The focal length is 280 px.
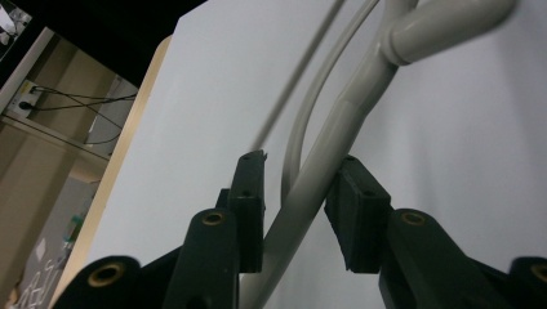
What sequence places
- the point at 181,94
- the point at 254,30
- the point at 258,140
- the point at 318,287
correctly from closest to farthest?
the point at 318,287 < the point at 258,140 < the point at 254,30 < the point at 181,94

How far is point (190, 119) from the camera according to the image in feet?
1.248

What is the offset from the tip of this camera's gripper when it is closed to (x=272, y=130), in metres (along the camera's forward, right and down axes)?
(0.173, -0.010, -0.032)

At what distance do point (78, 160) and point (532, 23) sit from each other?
69.31 inches

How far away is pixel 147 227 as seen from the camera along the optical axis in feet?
1.080

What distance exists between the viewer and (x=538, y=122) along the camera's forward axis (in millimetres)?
168

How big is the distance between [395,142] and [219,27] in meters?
0.353

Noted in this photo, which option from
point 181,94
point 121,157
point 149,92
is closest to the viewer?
point 181,94

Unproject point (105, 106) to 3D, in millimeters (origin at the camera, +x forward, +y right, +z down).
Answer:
(1595, -966, -279)

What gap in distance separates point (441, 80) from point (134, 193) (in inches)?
14.64

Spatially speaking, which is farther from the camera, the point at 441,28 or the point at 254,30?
the point at 254,30

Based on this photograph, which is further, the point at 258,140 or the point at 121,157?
the point at 121,157

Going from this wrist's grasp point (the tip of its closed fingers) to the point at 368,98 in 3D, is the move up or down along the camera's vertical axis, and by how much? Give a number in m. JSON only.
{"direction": "up", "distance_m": 0.025}

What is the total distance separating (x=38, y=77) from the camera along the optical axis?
1.316 meters

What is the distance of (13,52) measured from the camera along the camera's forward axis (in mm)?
1229

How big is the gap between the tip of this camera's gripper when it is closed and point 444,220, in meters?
0.118

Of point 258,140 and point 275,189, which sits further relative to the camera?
point 258,140

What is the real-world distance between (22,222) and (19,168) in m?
0.244

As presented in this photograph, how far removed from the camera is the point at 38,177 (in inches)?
51.33

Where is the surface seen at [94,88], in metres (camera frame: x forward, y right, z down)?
(1.524, -0.981, -0.366)

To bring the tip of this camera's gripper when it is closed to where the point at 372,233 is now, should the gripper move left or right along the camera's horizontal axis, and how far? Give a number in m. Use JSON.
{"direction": "right", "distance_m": 0.017}

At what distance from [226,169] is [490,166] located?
226 millimetres

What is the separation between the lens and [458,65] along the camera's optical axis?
210 millimetres

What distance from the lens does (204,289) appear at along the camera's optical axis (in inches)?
1.97

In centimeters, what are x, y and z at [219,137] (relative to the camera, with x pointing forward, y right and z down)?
(32.9, -6.3, -2.1)

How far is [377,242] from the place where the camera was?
77 millimetres

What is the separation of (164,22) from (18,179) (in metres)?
0.959
